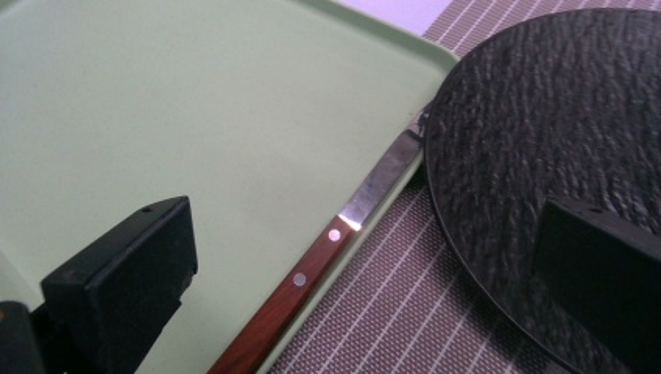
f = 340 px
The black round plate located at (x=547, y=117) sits 184 mm from the camera.
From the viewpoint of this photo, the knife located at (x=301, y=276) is 160 mm away.
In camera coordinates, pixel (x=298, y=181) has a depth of 192 mm.
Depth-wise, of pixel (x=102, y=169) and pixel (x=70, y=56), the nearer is pixel (x=102, y=169).
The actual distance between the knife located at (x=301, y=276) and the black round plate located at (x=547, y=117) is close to 157 mm.
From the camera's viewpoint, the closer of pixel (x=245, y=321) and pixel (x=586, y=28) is pixel (x=245, y=321).
